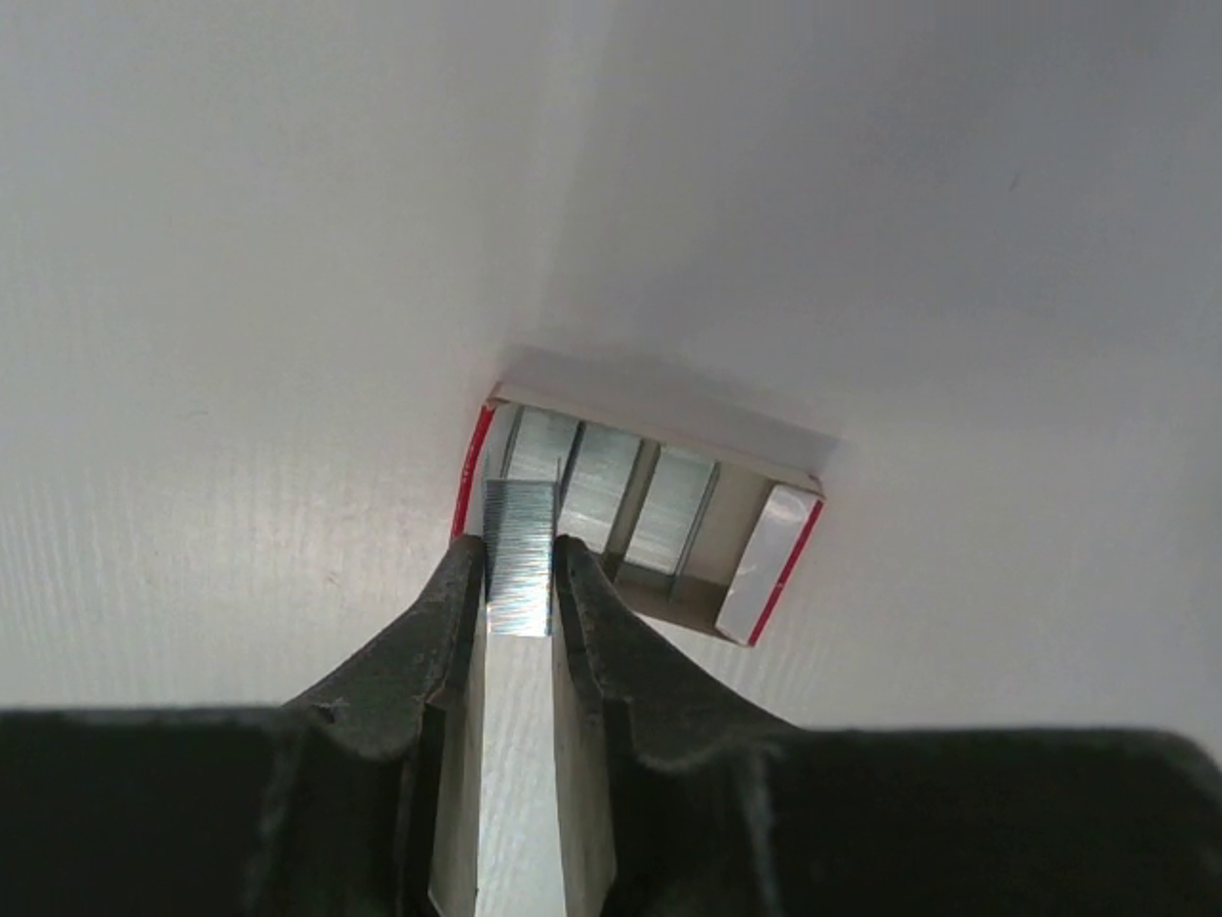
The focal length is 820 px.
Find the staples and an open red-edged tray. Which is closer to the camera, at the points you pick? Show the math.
Staples: at (520, 501), depth ≈ 13.6 cm
Open red-edged tray: at (768, 554), depth ≈ 16.9 cm
Depths: 13.6 < 16.9
Answer: staples
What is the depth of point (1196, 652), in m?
0.163
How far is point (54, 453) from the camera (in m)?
0.198
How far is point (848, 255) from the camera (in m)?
0.146
